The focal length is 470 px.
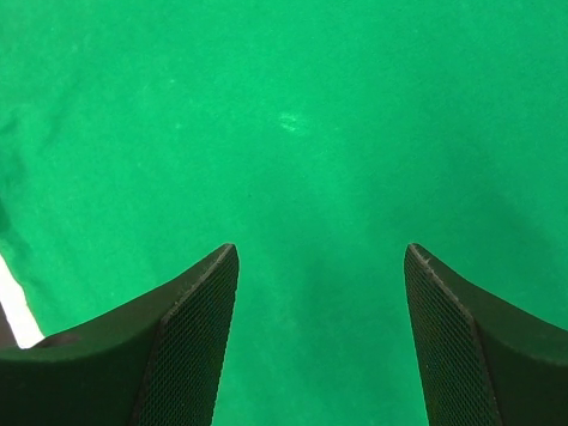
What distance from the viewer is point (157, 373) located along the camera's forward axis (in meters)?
0.083

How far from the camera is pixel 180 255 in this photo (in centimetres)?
26.3

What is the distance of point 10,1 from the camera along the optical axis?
311mm

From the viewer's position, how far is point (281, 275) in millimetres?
239

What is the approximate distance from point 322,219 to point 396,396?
89 mm

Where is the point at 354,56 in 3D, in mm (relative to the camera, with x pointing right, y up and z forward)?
(33, 74, 220)

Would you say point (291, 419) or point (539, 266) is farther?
point (291, 419)

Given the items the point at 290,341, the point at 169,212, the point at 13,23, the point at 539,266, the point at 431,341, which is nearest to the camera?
the point at 431,341

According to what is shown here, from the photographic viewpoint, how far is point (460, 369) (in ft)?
0.284

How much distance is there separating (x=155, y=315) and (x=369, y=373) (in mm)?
155

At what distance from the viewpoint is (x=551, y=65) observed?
184 millimetres

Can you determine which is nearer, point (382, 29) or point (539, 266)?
point (539, 266)

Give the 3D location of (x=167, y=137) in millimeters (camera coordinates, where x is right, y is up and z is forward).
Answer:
(-64, 42, 264)

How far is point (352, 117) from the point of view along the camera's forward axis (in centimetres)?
22.1

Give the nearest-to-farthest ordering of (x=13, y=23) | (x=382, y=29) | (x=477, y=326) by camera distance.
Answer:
(x=477, y=326)
(x=382, y=29)
(x=13, y=23)

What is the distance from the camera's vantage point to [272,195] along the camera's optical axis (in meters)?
0.239

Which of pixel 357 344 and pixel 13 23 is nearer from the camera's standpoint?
pixel 357 344

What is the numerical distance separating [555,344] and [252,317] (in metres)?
0.188

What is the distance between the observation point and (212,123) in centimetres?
25.2

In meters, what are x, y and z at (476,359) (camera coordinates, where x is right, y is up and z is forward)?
(0.032, -0.025, 0.078)

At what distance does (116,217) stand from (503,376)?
251 mm

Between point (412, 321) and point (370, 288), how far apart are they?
0.086 metres

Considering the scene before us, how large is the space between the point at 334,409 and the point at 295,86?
0.160m
